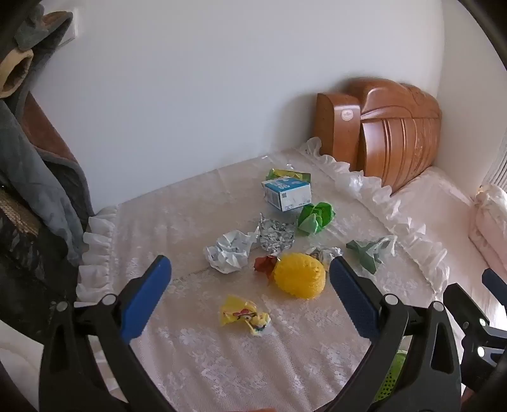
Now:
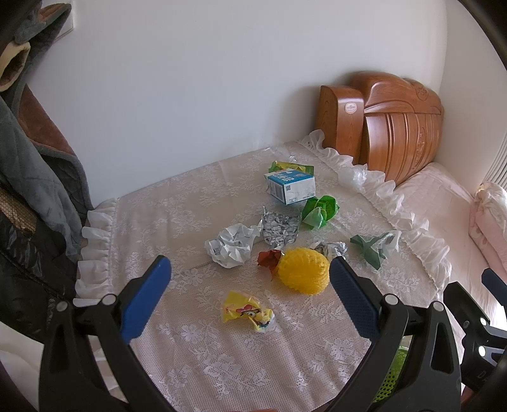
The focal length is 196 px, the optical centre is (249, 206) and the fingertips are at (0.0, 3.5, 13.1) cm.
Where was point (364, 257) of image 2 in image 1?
[360, 262]
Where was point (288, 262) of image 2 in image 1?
[284, 268]
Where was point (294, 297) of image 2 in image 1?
[290, 301]
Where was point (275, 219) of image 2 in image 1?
[272, 225]
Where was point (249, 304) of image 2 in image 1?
[245, 308]
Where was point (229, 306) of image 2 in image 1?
[226, 310]
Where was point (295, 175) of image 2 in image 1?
[291, 182]
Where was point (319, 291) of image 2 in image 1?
[315, 295]
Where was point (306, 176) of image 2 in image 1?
[302, 184]
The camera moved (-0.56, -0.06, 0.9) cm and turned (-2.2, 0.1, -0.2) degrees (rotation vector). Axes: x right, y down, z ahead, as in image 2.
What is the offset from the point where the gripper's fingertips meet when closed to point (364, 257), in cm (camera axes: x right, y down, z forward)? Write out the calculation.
Same point in image 1: (360, 262)
Lens distortion: too large to triangulate
Depth by eye ≈ 27.8 cm
Right of the camera ≈ 19.2 cm
Down from the camera ≈ 8.5 cm
From the fingertips = (right, down, depth) - fingertips = (19.2, 8.5, 27.8) - (0.0, 3.5, 13.1) = (19.2, 5.0, 14.7) cm
Between the fingers? no
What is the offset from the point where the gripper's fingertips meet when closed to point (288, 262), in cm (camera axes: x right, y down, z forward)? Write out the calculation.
Same point in image 1: (284, 268)
Lens distortion: small
With the camera's turn undone = (284, 268) rotated by (2.2, -0.1, 0.2) degrees = (283, 260)
Shift in x = 283 - 288 = -5 px, too small to triangulate
Depth by eye ≈ 24.7 cm
Right of the camera ≈ 5.1 cm
Down from the camera ≈ 7.4 cm
From the fingertips = (right, down, depth) - fingertips = (5.1, 7.4, 24.7) - (0.0, 3.5, 13.1) = (5.1, 3.9, 11.6) cm
Between the fingers? no
